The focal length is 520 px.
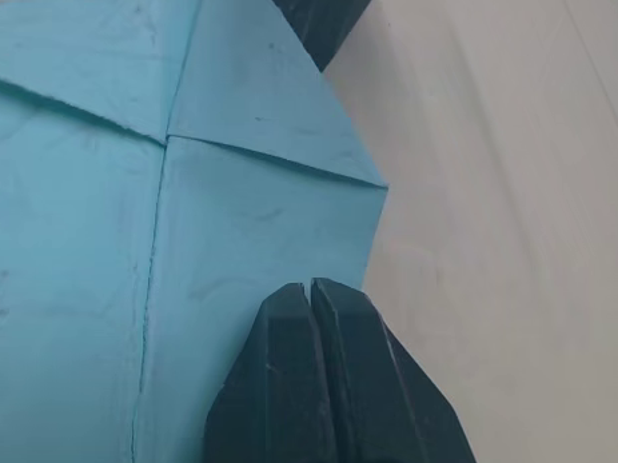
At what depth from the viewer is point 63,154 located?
0.267 ft

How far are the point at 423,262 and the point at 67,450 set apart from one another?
9.9 centimetres

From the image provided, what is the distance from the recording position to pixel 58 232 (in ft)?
0.248

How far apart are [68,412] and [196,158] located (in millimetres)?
53

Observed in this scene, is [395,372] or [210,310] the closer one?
[395,372]

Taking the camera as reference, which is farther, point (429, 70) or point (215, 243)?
point (429, 70)

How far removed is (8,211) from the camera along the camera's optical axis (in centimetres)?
7.2

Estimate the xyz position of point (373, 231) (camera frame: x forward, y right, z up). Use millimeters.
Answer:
(125, 15, 0)

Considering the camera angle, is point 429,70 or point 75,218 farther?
point 429,70

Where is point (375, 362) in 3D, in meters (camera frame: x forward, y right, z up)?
(0.069, 0.009, -0.017)

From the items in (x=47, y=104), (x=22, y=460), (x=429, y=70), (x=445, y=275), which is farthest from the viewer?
(x=429, y=70)

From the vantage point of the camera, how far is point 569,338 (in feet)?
0.591

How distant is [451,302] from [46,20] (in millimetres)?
113

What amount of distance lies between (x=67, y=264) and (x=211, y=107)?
0.048 meters

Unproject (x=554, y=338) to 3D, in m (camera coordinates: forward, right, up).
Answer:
(0.173, 0.078, -0.034)

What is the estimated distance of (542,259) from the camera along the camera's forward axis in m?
0.191

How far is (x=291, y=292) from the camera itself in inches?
3.56

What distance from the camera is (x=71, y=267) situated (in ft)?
0.245

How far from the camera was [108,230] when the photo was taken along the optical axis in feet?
0.269

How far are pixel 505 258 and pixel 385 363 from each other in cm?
11.5

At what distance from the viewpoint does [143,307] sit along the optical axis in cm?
8.0

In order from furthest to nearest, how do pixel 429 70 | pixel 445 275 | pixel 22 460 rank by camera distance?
pixel 429 70
pixel 445 275
pixel 22 460
